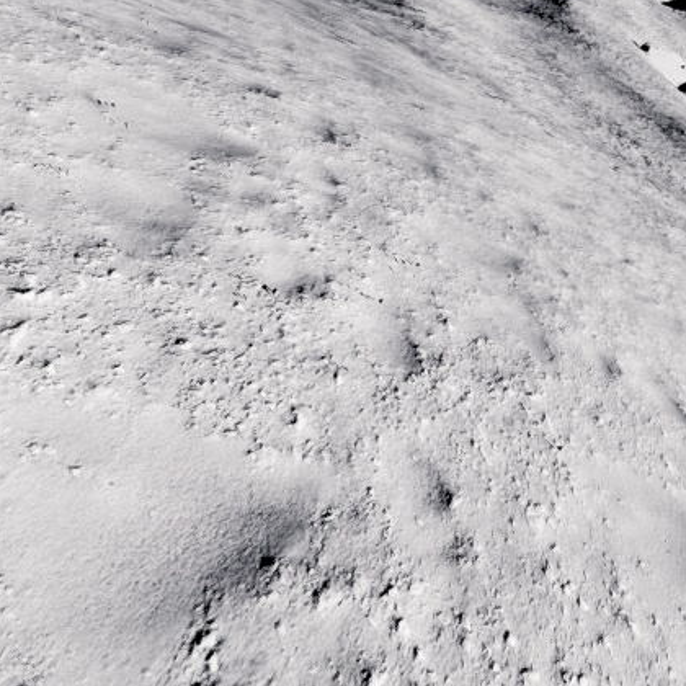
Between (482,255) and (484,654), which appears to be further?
(482,255)

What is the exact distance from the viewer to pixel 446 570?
10.3ft

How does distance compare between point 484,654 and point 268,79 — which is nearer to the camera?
point 484,654

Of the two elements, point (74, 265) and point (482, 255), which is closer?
point (74, 265)

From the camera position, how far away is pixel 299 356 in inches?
152

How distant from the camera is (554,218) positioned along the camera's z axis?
34.3 feet

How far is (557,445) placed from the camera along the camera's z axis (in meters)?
4.61

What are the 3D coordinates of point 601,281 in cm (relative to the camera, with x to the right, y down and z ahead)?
(453, -107, 881)

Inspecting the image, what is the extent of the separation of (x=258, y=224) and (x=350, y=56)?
10.0 meters

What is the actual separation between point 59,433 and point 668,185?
42.0 m

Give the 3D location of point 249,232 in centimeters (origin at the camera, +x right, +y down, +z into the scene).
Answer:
(-81, -98, 463)

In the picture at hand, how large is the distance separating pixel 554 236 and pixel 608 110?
56988 millimetres

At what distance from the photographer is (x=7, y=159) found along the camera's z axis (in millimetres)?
3831

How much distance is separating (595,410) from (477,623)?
3.19 meters

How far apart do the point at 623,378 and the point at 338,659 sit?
5293 mm

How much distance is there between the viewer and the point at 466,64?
1239 inches

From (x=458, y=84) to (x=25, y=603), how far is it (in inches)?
833

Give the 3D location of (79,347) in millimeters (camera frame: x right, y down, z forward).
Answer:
(-1476, 18, 3051)

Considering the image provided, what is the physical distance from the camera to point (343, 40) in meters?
14.3

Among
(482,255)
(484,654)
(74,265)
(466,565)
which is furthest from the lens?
(482,255)

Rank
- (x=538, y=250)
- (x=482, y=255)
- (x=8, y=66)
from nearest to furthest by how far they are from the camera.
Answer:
(x=8, y=66) → (x=482, y=255) → (x=538, y=250)

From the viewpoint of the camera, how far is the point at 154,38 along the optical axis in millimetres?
6726

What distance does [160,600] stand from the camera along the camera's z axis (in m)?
2.36
